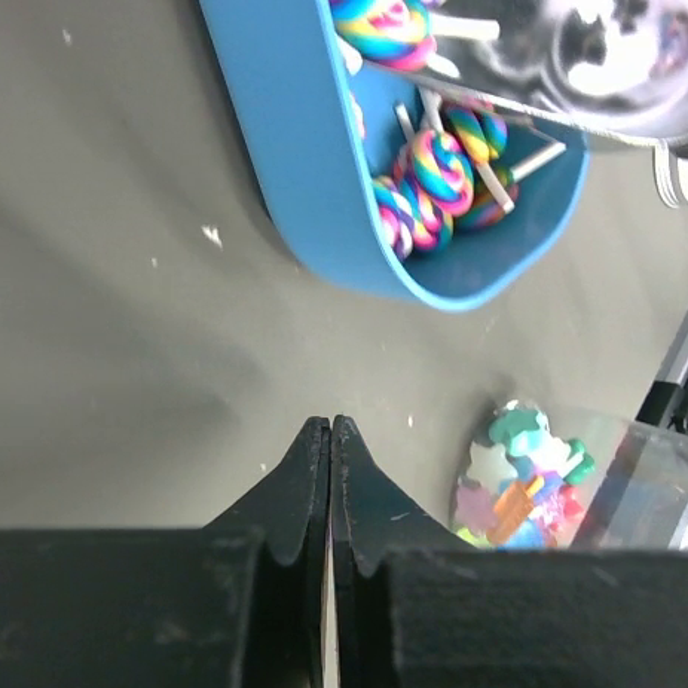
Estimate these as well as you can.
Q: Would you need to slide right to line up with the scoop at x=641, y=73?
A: yes
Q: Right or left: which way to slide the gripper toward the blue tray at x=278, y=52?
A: left
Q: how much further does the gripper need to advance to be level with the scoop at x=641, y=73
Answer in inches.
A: roughly 3 in
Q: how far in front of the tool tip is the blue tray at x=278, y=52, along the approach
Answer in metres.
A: roughly 0.04 m
